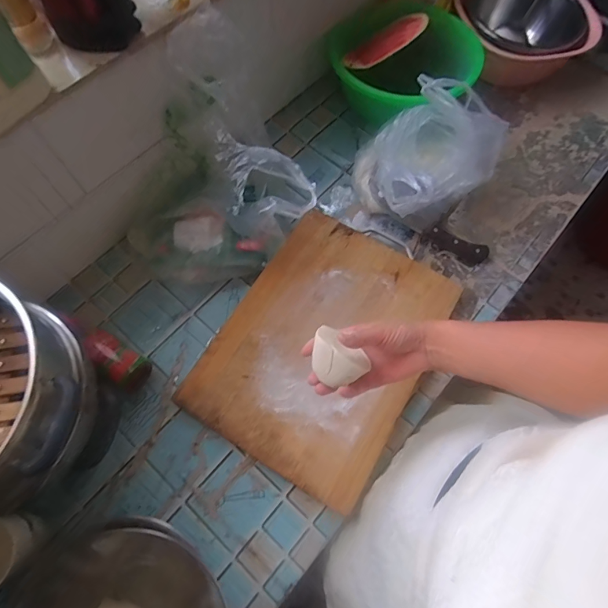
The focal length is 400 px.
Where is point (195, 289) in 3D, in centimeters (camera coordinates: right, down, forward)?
(-18.2, -2.4, 67.6)

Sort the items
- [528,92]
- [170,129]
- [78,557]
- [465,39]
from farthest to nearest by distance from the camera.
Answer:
1. [528,92]
2. [465,39]
3. [170,129]
4. [78,557]

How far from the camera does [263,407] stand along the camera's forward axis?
0.59 m

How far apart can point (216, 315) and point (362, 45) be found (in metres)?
0.59

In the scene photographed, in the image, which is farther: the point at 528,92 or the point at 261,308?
the point at 528,92

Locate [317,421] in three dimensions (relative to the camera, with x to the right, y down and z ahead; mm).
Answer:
(19, 169, 582)

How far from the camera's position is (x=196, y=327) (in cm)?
66.1

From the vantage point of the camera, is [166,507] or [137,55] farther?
[166,507]

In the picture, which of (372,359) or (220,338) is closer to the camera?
(372,359)

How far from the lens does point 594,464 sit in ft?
0.68

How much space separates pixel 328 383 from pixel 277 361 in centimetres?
18.3

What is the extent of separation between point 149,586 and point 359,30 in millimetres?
992

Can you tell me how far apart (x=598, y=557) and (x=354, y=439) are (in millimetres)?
414

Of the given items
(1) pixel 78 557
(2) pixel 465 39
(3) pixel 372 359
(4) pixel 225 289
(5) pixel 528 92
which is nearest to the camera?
(3) pixel 372 359

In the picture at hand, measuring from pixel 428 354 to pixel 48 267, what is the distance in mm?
603

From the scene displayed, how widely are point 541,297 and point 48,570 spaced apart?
1.63 metres

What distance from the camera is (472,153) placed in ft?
2.17

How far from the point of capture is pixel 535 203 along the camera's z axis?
2.509 ft

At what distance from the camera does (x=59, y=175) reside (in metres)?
0.54

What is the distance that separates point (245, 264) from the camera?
0.66 meters

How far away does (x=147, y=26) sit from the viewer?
530mm

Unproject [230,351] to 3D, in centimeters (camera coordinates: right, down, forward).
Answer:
(-11.2, 7.3, 61.8)

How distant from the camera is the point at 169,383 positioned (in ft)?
2.05
